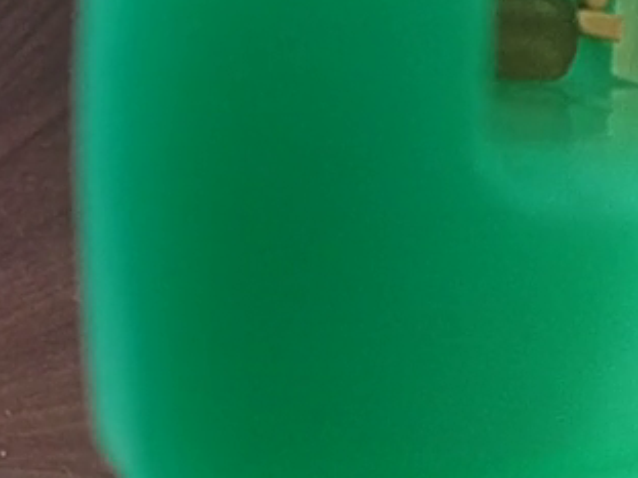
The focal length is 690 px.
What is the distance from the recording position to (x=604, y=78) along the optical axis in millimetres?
101

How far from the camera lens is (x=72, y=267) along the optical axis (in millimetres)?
231

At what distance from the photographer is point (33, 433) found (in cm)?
26.6

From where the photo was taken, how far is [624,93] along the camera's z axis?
10.2 cm

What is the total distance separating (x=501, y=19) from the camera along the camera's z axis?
0.309 feet

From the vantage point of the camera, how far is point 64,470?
263mm

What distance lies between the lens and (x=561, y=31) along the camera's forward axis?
0.096 metres

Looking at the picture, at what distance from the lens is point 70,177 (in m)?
0.221

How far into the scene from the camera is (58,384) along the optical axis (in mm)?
250
